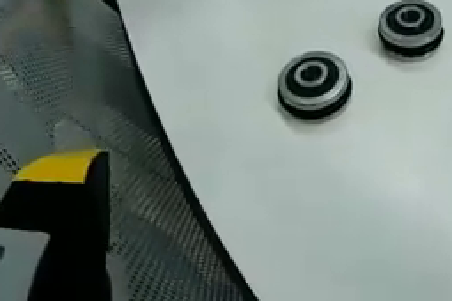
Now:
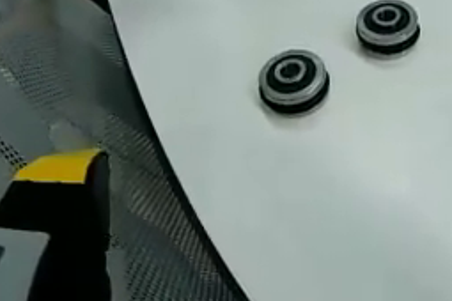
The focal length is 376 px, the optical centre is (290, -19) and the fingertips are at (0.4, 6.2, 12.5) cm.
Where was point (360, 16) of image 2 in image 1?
[383, 17]
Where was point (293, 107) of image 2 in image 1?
[313, 112]
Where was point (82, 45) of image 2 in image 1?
[89, 45]
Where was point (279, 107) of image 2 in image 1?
[298, 111]
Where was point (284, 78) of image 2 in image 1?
[304, 82]
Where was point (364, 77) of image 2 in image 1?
[387, 80]
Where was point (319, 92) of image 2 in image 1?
[342, 97]
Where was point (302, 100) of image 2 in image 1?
[323, 104]
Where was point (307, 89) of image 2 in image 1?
[329, 93]
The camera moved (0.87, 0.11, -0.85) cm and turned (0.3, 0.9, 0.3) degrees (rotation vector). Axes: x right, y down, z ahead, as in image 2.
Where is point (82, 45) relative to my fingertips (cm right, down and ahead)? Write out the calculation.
Same point in image 1: (89, 45)
Lens distortion: too large to triangulate
Depth by eye ≈ 29.4 cm
Right of the camera ≈ -18.5 cm
Down from the camera ≈ 5.6 cm
From the fingertips = (right, down, depth) - fingertips = (-18.5, 5.6, 29.4) - (0.4, 6.2, 12.5) = (-18.9, -0.6, 16.9) cm
Between the fingers? no
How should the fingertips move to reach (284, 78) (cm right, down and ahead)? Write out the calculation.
Same point in image 1: (304, 82)
Lens distortion: small
Corrected for the turn = (304, 82) rotated by (-0.3, -0.9, -0.3) degrees = (299, 84)
Shift in x = 299 - 284 = 15 px
Pixels from centre = 299 - 290 = 9 px
Depth = (focal length × move right - pixels from centre × move ahead) / shift = (376 × 0.87 - 9 × (-0.85)) / 15 = (327.12 - (-7.65)) / 15 = 334.77 / 15 = 22.3 cm
Right of the camera ≈ -0.4 cm
Down from the camera ≈ 5.9 cm
From the fingertips = (right, down, depth) - fingertips = (-0.4, 5.9, 22.3) - (0.4, 6.2, 12.5) = (-0.8, -0.3, 9.8) cm
Between the fingers? no
